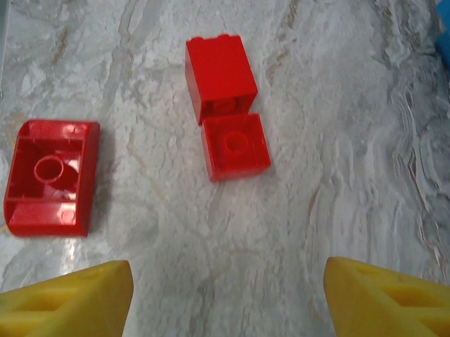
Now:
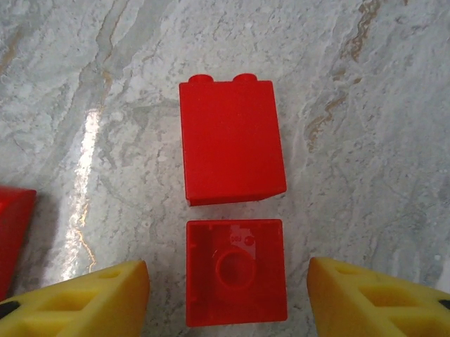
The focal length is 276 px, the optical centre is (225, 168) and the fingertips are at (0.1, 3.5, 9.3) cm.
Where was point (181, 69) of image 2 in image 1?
[178, 44]
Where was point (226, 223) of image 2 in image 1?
[226, 118]
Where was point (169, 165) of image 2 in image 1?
[181, 103]
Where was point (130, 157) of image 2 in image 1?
[155, 101]
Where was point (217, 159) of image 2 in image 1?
[215, 79]
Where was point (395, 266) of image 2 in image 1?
[337, 149]
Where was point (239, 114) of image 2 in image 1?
[223, 54]
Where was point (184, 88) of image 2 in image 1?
[188, 44]
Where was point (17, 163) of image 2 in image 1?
[81, 112]
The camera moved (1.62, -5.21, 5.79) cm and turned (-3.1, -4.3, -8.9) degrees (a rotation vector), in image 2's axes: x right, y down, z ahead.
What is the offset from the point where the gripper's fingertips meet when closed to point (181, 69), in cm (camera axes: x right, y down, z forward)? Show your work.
Match in image 1: (178, 44)
Lens distortion: small
Without the rotation = (178, 44) rotated by (3.1, 4.3, 8.9) degrees = (219, 22)
Shift in y = 22 − 69 = -47 px
Pixels from centre = 22 − 168 = -146 px
Depth = (focal length × move down − pixels from centre × move ahead) / shift = (276 × (-5.21) − (-146) × 5.79) / (-47) = (-1437.96 − (-845.34)) / (-47) = -592.62 / (-47) = 12.6 cm
Right of the camera = (x − centre x) × depth / focal length = (181 − 225) × 12.6 / 276 = -2.0 cm
Down from the camera = (y − centre y) × depth / focal length = (69 − 168) × 12.6 / 276 = -4.5 cm
From the fingertips = (right, down, depth) − fingertips = (-2.0, -4.5, 12.6) − (0.1, 3.5, 9.3) = (-2.1, -8.0, 3.3) cm
Would closing now pinch that exact spot? no
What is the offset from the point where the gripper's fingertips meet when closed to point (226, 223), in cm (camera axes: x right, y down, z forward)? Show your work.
Match in image 1: (226, 118)
Lens distortion: small
Without the rotation = (226, 118) rotated by (3.1, 4.3, 8.9) degrees = (256, 105)
Shift in y = 105 − 223 = -118 px
Pixels from centre = 105 − 168 = -63 px
Depth = (focal length × move down − pixels from centre × move ahead) / shift = (276 × (-5.21) − (-63) × 5.79) / (-118) = (-1437.96 − (-364.77)) / (-118) = -1073.19 / (-118) = 9.1 cm
Right of the camera = (x − centre x) × depth / focal length = (226 − 225) × 9.1 / 276 = 0.0 cm
Down from the camera = (y − centre y) × depth / focal length = (223 − 168) × 9.1 / 276 = 1.8 cm
From the fingertips = (right, down, depth) − fingertips = (0.0, 1.8, 9.1) − (0.1, 3.5, 9.3) = (-0.1, -1.7, -0.2) cm
Would closing now pinch that exact spot? maybe
